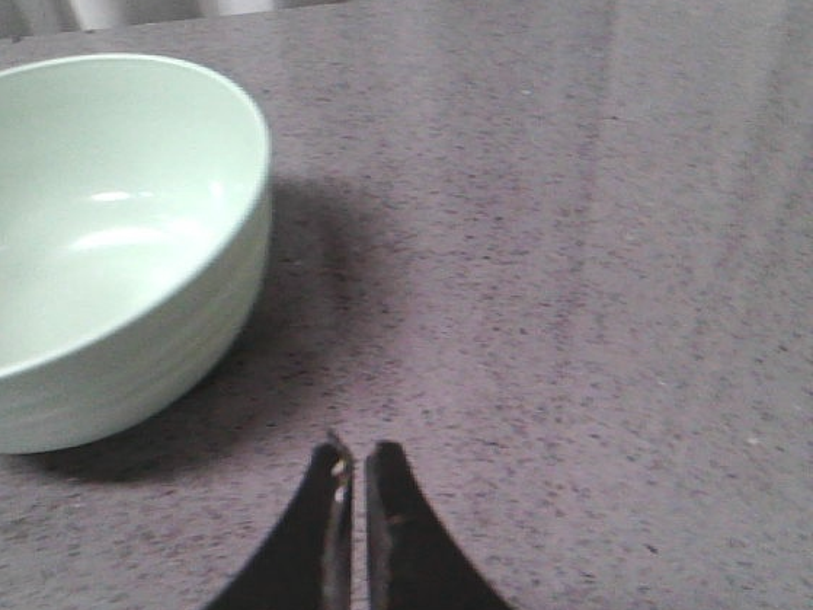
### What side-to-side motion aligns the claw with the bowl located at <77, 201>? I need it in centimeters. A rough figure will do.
left: 14 cm

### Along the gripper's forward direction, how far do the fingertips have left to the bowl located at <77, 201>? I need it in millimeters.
262 mm

